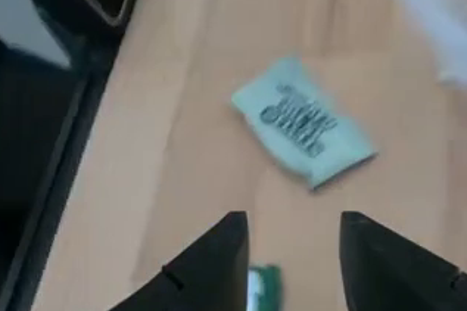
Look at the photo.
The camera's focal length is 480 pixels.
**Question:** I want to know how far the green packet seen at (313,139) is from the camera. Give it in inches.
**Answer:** 7.3 inches.

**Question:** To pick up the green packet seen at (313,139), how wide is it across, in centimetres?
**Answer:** 3.2 centimetres.

